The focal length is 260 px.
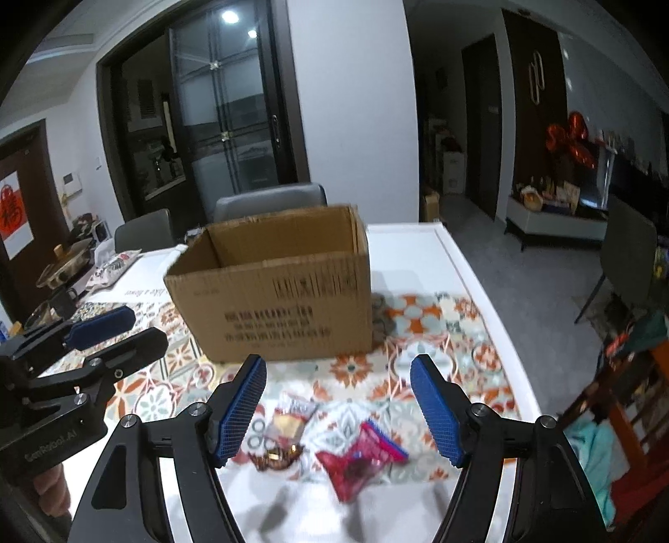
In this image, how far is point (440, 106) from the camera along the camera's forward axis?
3.010m

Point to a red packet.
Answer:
[356,460]

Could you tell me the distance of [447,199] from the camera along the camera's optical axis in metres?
2.979

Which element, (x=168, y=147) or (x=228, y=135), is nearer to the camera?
(x=228, y=135)

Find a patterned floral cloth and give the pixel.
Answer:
(443,334)

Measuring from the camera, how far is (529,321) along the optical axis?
1.220 m

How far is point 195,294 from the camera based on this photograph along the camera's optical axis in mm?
255

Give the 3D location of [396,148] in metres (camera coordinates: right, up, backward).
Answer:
(0.306, 0.732, -1.191)

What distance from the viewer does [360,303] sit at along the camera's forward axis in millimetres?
269

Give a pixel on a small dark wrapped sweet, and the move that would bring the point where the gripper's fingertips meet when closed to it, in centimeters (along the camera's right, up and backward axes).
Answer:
[276, 455], offset (-6.3, -13.1, -8.3)

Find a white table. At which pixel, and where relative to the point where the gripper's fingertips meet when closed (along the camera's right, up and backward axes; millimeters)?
(422, 251), offset (180, 115, -400)

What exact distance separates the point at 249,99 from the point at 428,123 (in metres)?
2.989

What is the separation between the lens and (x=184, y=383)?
308mm

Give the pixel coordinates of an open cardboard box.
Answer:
(284,293)

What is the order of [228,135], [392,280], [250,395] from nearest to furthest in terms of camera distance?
[250,395]
[392,280]
[228,135]

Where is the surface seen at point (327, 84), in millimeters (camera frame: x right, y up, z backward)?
(-57, 1027, -1001)

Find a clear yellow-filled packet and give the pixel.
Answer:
[289, 422]

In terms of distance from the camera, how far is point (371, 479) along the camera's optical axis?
0.647 ft

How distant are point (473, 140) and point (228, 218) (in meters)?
3.153

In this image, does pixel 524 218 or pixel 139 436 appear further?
pixel 524 218

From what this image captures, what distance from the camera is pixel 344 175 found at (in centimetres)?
130.6

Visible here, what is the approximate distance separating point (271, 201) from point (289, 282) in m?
0.549

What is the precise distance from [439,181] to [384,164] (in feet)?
7.834
